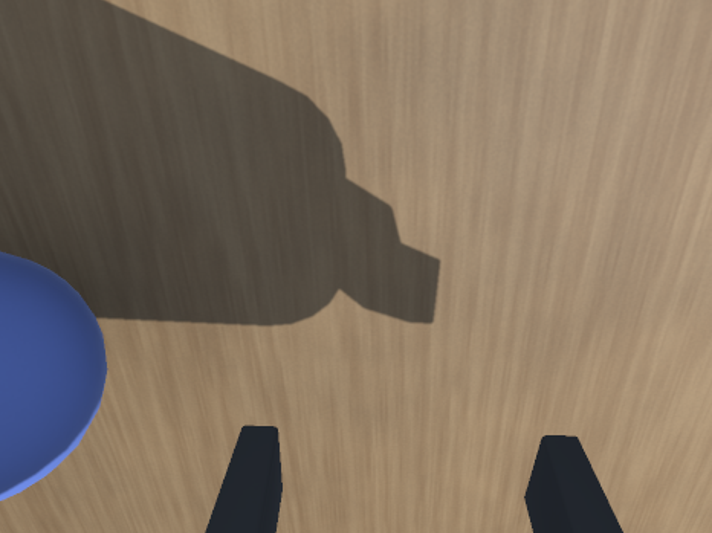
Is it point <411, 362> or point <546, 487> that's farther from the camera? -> point <411, 362>
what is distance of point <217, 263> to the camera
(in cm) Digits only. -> 14.2
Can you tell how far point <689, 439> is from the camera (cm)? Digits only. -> 16.9
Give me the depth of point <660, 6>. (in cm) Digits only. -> 10.7
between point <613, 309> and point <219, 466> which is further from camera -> point <219, 466>
